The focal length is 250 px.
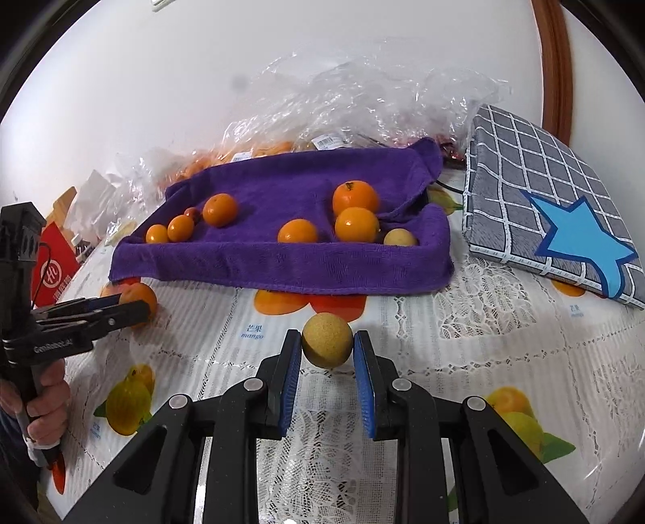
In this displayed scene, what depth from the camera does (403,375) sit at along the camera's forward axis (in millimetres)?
125

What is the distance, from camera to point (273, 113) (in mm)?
384

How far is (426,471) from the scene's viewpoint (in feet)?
0.136

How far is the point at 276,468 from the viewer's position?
0.096 meters

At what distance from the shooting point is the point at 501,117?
0.835ft

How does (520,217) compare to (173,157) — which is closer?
(520,217)

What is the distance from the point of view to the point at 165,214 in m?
0.284

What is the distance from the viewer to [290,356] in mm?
96

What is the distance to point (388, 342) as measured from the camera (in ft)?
0.469

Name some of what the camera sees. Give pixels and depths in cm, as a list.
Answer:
- yellow fruit [327,341]: 11.2 cm

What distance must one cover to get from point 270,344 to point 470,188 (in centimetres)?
24.0

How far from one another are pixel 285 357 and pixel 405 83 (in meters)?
0.358

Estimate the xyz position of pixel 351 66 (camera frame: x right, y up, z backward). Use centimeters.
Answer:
(4.4, 38.1, -33.5)

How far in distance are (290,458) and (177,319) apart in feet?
0.481

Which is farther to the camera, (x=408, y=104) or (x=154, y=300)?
(x=408, y=104)

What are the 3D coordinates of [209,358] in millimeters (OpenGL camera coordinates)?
(-81, -58, -151)

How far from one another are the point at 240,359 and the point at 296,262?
0.247 feet

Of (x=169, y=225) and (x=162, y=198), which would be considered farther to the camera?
(x=162, y=198)
